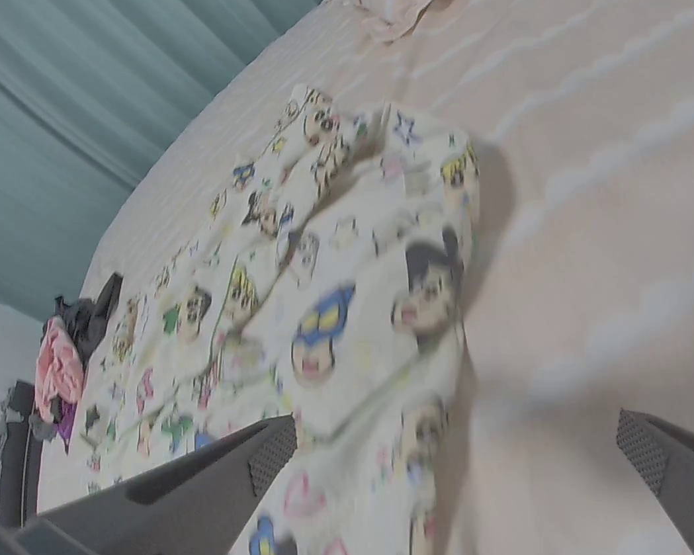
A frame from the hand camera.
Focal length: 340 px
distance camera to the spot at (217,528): 0.065 metres
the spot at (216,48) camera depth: 1.306 metres
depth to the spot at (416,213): 0.181 metres
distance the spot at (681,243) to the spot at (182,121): 1.844 metres
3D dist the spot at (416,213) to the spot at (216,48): 1.590 metres
